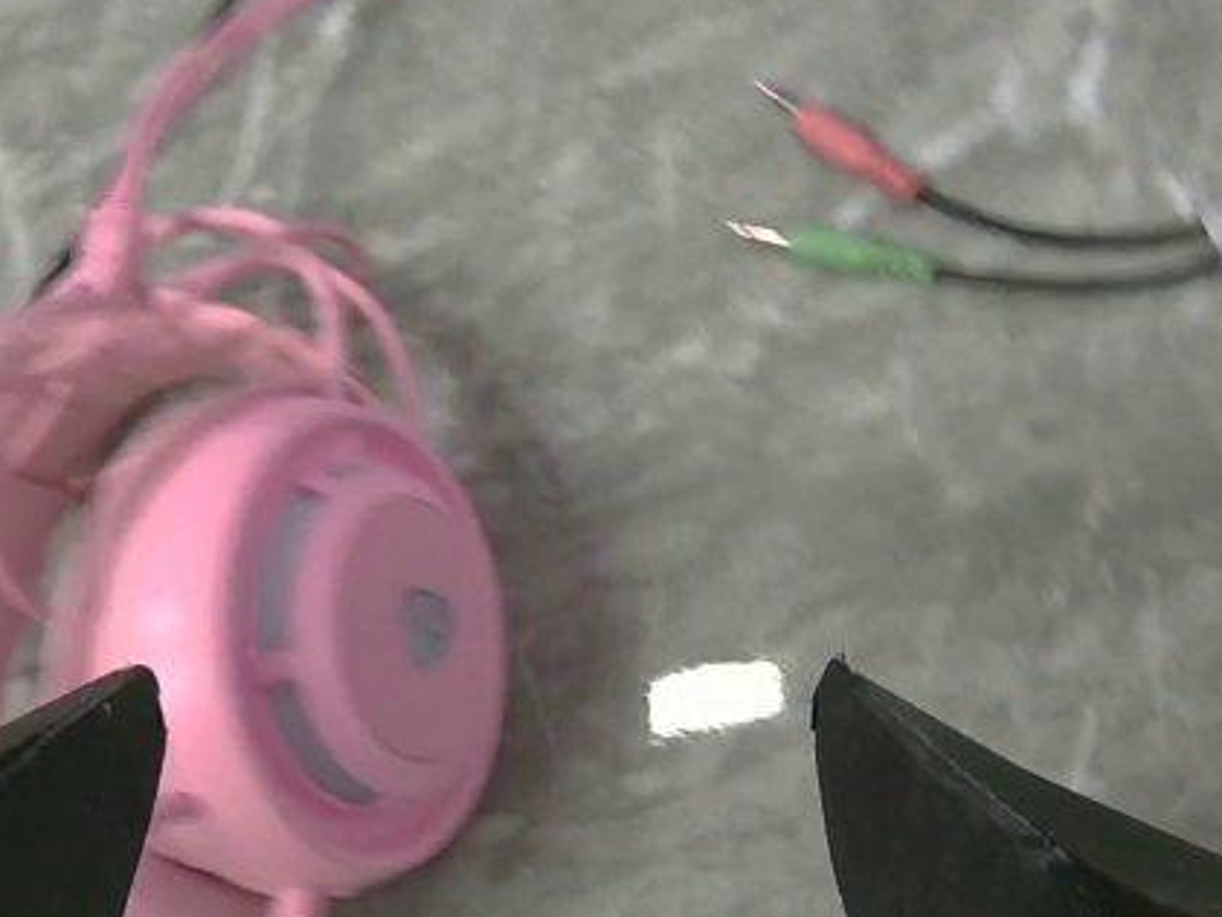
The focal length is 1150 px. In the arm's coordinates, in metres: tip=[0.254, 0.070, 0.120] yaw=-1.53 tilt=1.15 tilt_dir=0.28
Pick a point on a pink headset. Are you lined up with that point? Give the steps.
Pink headset: at (283, 552)
Spot straight below the gripper: (758, 738)
Error right in the picture ≈ -0.059 m
Error up in the picture ≈ 0.030 m
Picture right, in the arm's axes = (cos(yaw), sin(yaw)) = (cos(-1.53), sin(-1.53)) = (0.041, -0.999)
Picture up, in the arm's axes = (-sin(yaw), cos(yaw)) = (0.999, 0.041)
Move = error right × picture right + error up × picture up = -0.059 × (0.041, -0.999) + 0.030 × (0.999, 0.041) = (0.028, 0.060) m
Target = tip + move = (0.254, 0.070) + (0.028, 0.060) = (0.282, 0.130) m
Length of the move = √(0.028² + 0.060²) = 0.066 m
Lined up (within 0.02 m)? 0.066 ≥ 0.02, so no
